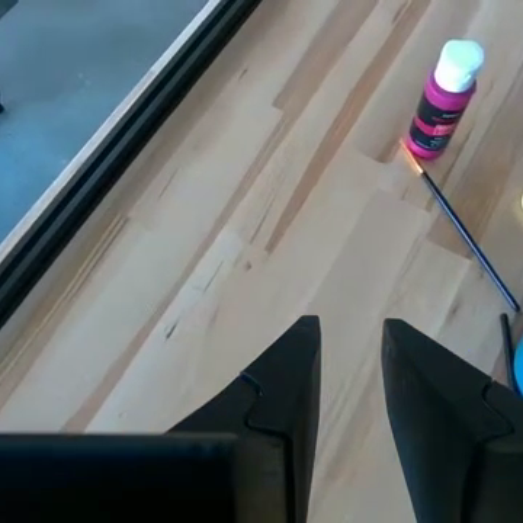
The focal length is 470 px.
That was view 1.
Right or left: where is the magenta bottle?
right
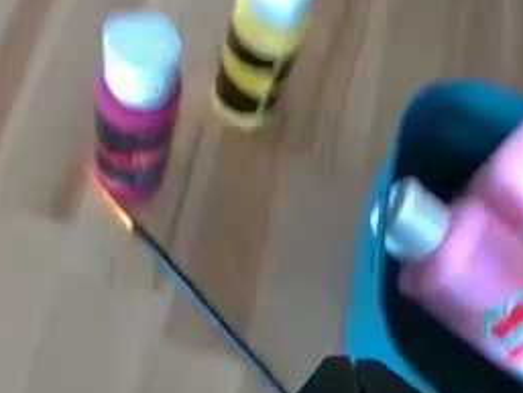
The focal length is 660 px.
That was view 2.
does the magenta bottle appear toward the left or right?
left
